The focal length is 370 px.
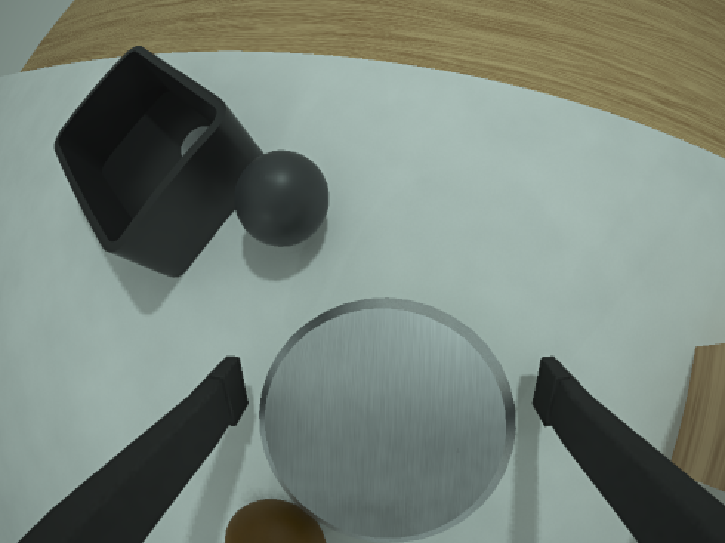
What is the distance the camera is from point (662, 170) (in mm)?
139

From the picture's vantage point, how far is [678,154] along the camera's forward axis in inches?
5.45

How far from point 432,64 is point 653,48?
1.117 m

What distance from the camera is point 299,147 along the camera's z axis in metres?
0.177

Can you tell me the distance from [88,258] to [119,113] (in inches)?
3.71

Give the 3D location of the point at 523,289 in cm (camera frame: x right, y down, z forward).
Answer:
(6.6, 0.8, 14.2)

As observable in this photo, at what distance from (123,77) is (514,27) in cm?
163.6

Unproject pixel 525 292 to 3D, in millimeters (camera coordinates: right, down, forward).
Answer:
(67, 9, 142)

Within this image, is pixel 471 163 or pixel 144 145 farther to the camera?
pixel 144 145

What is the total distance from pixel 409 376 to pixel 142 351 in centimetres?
14.2

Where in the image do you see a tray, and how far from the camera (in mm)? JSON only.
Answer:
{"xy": [142, 151], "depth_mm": 197}

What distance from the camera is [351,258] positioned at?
0.521 feet

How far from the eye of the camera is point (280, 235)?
0.138m

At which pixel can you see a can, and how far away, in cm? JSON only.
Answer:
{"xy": [386, 420], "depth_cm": 10.8}

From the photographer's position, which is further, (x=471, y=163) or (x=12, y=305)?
(x=12, y=305)

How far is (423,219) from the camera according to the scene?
0.157 metres

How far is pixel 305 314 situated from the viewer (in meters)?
0.157

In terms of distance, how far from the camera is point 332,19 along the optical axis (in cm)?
143.7
